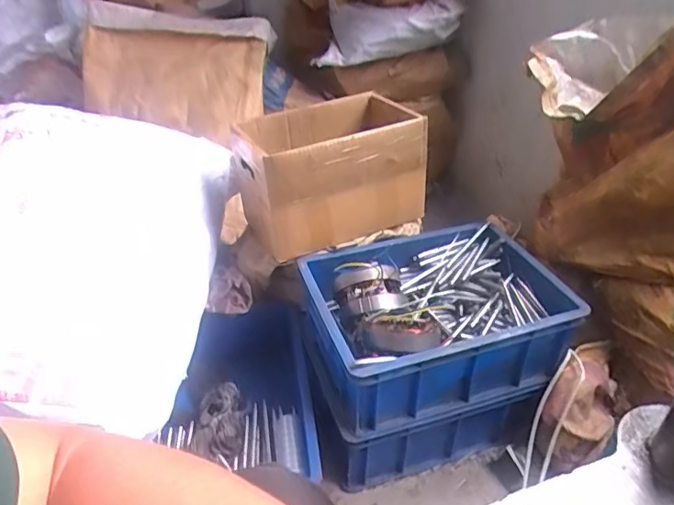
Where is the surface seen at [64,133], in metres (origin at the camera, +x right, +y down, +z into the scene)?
(-0.405, -0.177, 0.790)

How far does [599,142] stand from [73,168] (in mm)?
924

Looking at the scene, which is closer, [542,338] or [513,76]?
[542,338]

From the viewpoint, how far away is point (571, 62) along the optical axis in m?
1.040

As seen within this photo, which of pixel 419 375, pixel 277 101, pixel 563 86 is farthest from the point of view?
pixel 277 101

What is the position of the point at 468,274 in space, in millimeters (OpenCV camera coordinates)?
(248, 42, 998)

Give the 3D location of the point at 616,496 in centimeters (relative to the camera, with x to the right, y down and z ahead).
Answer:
(21.6, 18.8, 41.0)

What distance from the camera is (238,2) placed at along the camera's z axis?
1897 mm

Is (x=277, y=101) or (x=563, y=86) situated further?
(x=277, y=101)

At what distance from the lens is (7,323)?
2.942 ft

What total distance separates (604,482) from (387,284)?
1.651ft

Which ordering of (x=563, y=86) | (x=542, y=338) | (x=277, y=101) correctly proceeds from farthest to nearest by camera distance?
(x=277, y=101) > (x=563, y=86) > (x=542, y=338)

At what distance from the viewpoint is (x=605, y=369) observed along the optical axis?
2.981 feet

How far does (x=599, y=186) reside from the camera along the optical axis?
94.7 cm

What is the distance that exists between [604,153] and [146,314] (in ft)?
2.960

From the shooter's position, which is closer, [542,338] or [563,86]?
[542,338]

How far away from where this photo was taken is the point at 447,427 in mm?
878

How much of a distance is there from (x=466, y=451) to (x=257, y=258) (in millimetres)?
510

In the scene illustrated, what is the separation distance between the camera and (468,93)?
169.1cm

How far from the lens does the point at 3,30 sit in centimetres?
149.0

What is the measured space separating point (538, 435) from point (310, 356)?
409 millimetres

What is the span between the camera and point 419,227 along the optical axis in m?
1.064

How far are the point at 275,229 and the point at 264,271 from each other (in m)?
0.081
